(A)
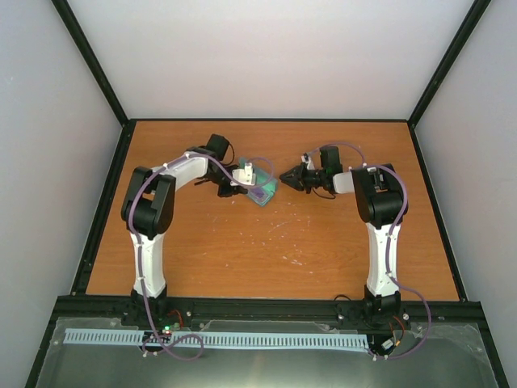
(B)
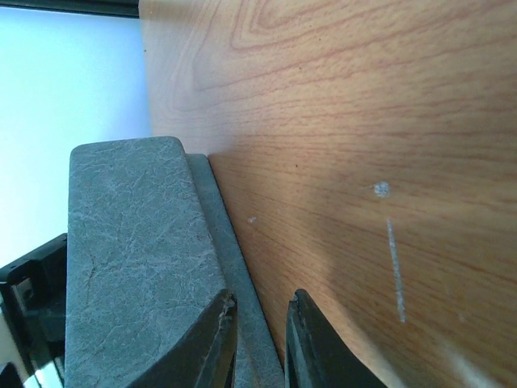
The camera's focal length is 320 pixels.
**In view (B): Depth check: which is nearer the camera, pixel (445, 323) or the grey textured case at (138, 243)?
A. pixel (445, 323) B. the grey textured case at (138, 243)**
A. pixel (445, 323)

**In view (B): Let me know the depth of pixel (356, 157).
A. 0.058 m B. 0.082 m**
B. 0.082 m

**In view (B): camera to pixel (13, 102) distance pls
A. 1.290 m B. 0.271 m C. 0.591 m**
C. 0.591 m

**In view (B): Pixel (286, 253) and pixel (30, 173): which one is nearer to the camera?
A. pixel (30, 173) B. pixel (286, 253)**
B. pixel (286, 253)

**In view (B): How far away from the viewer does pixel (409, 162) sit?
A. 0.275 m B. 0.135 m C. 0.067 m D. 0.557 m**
C. 0.067 m

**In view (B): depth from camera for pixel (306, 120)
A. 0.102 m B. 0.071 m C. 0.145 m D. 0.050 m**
A. 0.102 m

